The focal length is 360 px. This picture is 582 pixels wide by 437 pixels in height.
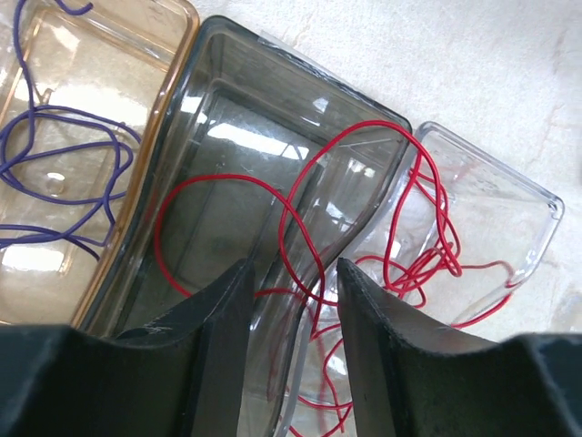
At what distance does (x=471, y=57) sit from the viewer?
0.202m

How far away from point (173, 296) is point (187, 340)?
12.8 centimetres

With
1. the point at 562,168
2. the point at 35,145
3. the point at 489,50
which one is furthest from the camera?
the point at 562,168

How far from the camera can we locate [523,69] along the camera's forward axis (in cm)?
21.1

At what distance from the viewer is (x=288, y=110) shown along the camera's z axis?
6.86 inches

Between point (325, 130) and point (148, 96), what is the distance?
8.6 centimetres

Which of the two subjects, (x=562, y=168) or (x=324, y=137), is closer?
(x=324, y=137)

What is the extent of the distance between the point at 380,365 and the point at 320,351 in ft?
0.483

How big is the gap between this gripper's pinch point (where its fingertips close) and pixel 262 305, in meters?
0.056

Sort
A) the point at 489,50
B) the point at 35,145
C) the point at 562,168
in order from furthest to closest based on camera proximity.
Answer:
1. the point at 562,168
2. the point at 489,50
3. the point at 35,145

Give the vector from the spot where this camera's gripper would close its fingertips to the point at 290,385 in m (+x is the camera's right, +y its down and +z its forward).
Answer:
(-0.002, 0.053, 0.006)

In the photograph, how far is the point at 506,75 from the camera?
209 mm

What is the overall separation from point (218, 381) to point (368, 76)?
167 millimetres

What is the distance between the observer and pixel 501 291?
233mm

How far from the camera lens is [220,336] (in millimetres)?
81

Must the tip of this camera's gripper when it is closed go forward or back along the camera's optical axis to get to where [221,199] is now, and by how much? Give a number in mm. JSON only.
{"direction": "forward", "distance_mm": 32}

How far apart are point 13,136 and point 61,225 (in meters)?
0.043

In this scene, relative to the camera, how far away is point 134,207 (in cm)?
13.0

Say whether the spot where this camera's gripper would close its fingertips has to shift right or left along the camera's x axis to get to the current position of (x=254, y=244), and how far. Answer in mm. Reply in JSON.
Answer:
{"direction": "left", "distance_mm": 22}

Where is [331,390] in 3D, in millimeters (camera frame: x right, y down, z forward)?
(20, 100, 214)

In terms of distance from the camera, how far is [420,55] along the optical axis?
7.65 inches

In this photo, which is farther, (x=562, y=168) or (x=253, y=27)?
(x=562, y=168)

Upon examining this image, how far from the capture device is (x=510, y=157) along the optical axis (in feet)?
0.716

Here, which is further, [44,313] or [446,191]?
[446,191]

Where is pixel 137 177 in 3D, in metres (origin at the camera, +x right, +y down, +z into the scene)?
(-0.056, -0.016, 0.124)

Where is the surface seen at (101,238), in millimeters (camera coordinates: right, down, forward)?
(-94, 7, 171)

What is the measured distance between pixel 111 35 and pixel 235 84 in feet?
0.192
